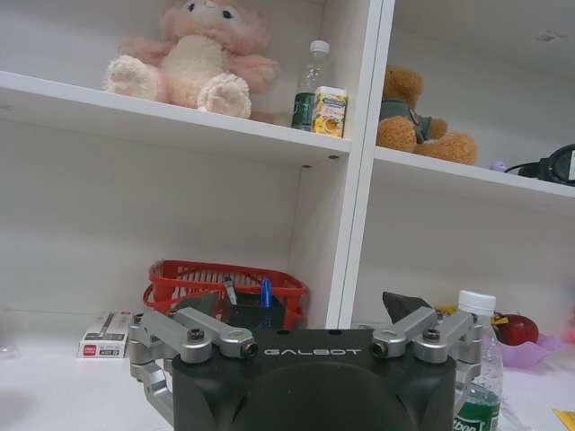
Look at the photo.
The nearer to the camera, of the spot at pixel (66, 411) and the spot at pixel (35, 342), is the spot at pixel (66, 411).
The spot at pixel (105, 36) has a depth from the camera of 62.6 centimeters.
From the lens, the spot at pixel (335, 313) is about 49.7 centimeters away.
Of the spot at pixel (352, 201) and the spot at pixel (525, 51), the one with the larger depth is the spot at pixel (525, 51).
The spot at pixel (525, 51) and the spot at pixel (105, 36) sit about 88.2 centimeters from each other.
